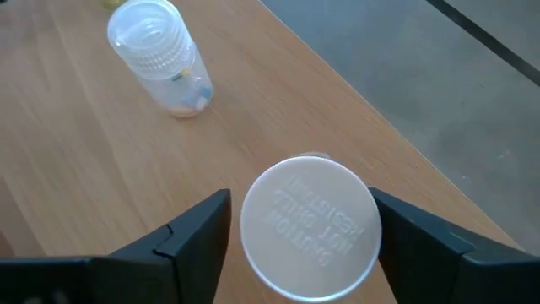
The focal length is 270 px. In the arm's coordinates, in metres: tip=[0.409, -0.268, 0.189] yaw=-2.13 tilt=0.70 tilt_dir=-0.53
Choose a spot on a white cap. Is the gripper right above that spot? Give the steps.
White cap: at (310, 219)
Going straight down, the gripper lands at: (301, 199)
Error right in the image ≈ 0.001 m
Error up in the image ≈ -0.010 m
Image right, in the arm's axes = (cos(yaw), sin(yaw)) = (cos(-2.13), sin(-2.13)) = (-0.531, -0.848)
Image up, in the arm's axes = (-sin(yaw), cos(yaw)) = (0.848, -0.531)
Move = error right · image right + error up · image up = 0.001 · (-0.531, -0.848) + (-0.010) · (0.848, -0.531) = (-0.009, 0.004) m
New position = tip + move = (0.409, -0.268) + (-0.009, 0.004) = (0.400, -0.264) m
Length of the move = √((-0.009)² + 0.004²) = 0.010 m
Lined up (within 0.02 m)? 0.010 < 0.02, so yes
